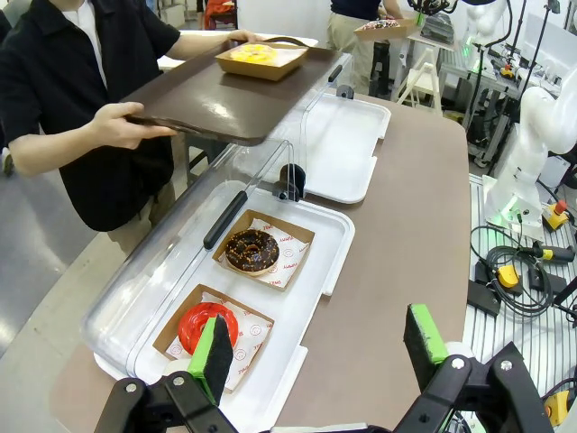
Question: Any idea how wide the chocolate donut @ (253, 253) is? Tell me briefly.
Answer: Something like 93 mm.

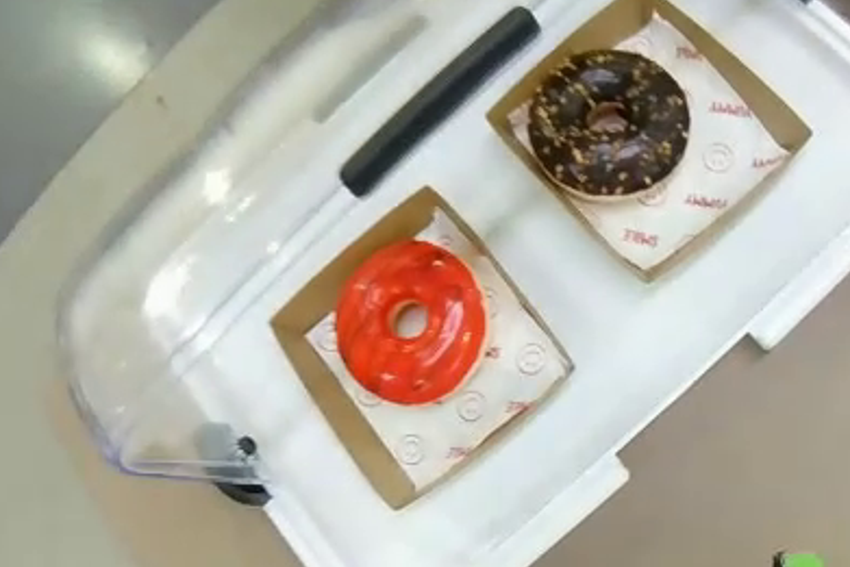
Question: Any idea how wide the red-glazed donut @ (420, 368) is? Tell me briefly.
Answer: Something like 88 mm.

